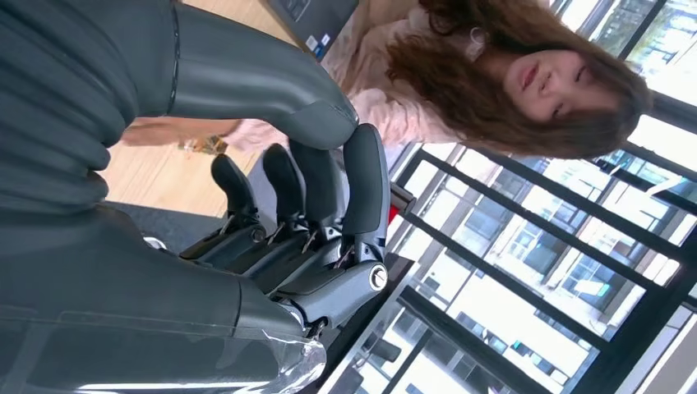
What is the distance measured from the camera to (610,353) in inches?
93.98

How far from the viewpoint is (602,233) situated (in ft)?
8.491

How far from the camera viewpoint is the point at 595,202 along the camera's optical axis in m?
2.648

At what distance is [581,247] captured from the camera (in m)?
2.652

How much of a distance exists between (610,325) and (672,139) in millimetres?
1365

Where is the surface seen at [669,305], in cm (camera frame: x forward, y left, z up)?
(222.5, -204.3, -66.2)

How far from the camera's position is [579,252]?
2.668 meters

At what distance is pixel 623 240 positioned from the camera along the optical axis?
98.61 inches

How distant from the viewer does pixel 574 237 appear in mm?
2684

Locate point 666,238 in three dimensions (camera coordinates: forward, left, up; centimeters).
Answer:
(235.1, -213.8, -24.8)

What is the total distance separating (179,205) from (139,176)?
0.094m

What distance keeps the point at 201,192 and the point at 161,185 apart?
0.251 ft

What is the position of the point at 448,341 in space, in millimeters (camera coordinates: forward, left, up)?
(2918, -834, -1163)

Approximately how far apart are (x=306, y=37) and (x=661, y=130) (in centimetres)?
298.0

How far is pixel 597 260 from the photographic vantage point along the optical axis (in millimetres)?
2587

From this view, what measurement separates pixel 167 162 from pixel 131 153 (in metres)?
0.053

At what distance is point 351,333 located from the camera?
34.53 inches
